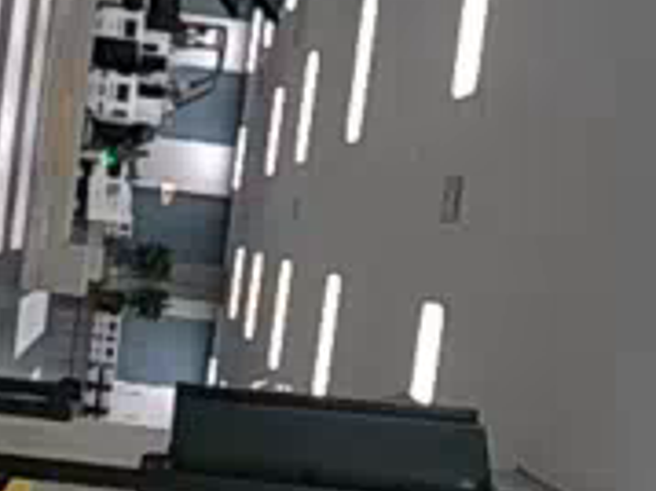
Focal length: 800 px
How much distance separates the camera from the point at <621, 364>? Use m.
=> 2.954 m
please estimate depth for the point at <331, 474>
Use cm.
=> 175.8 cm
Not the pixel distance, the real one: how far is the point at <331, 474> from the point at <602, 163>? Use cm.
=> 193.9 cm
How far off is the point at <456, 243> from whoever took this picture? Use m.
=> 4.448 m
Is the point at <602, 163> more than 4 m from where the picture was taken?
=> no
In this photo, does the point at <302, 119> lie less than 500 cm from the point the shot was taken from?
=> no
